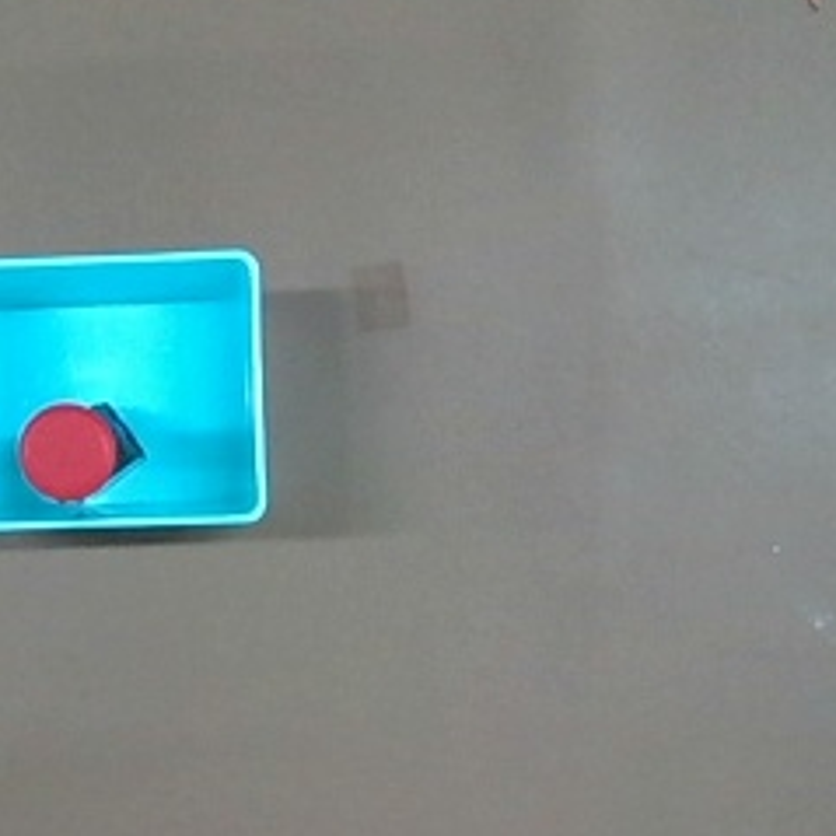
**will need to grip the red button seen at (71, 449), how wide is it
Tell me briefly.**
I'd put it at 38 millimeters.

